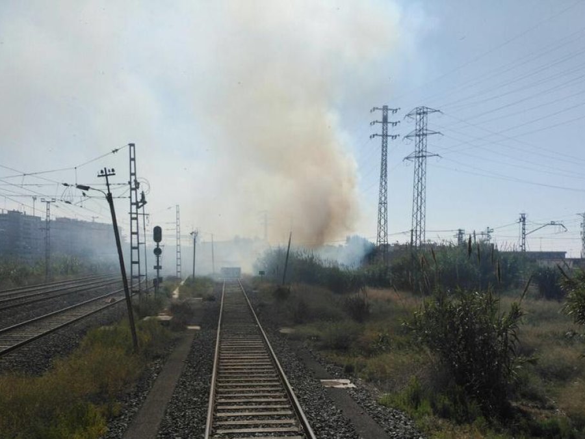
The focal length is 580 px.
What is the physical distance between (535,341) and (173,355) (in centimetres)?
1108

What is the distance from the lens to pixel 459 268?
122 feet

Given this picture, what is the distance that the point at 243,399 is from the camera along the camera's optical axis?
424 inches

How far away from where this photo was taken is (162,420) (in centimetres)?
946

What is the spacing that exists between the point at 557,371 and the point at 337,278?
28668 millimetres

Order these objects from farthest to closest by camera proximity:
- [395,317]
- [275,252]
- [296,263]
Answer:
[275,252], [296,263], [395,317]

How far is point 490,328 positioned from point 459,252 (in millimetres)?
26413

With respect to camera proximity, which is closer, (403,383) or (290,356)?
(403,383)

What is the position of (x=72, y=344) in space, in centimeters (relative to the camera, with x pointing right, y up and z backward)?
(-669, -380, -1783)

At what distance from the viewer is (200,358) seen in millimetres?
15739

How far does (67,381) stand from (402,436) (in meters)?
6.45

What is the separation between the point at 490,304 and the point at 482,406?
193 centimetres

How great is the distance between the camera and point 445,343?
1118cm

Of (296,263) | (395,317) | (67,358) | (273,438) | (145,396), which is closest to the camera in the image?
(273,438)

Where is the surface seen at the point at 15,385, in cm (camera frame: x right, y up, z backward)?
(-466, -279, -989)

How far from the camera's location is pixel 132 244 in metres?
31.9

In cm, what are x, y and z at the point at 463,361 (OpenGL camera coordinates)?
(326, -270, -1101)

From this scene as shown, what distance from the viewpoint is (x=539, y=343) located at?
58.6ft

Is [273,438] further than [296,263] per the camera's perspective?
No

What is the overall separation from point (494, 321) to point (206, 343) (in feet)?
34.6

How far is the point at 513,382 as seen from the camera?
11210 millimetres

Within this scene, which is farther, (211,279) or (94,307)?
(211,279)

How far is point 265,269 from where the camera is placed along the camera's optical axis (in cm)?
7403
